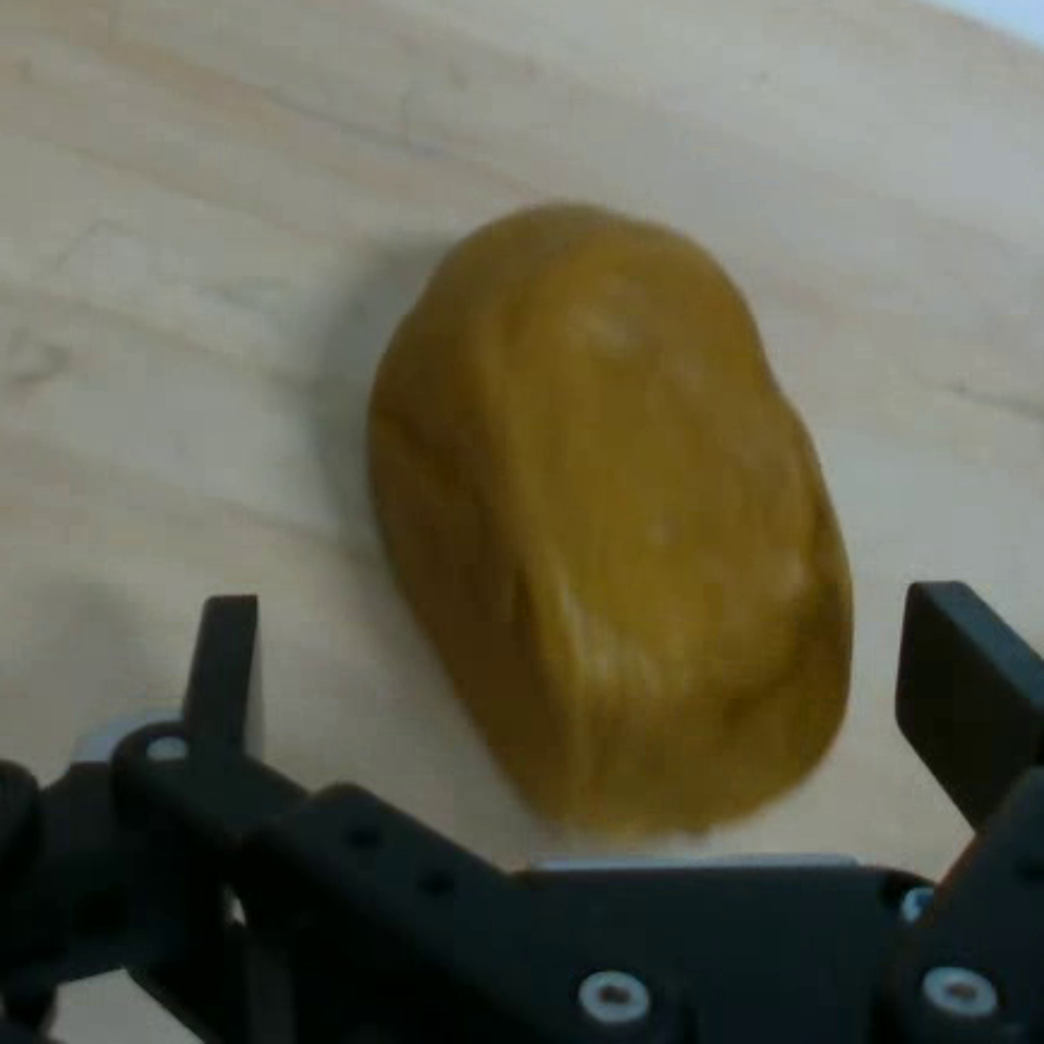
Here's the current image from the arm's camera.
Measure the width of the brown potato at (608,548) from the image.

63mm

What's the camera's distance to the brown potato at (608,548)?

192mm

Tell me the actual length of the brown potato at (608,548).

95mm

